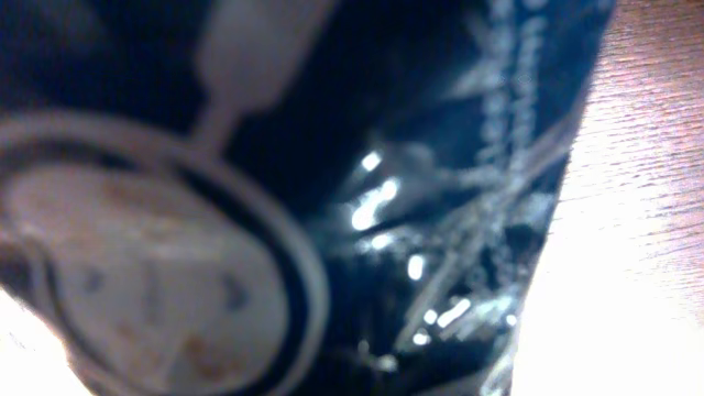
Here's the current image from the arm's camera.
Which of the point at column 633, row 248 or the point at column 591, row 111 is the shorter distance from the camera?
That would be the point at column 591, row 111.

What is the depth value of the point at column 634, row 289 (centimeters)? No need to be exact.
Approximately 15 centimeters.

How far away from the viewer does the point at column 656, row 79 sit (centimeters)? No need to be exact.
It's 10 centimeters away.

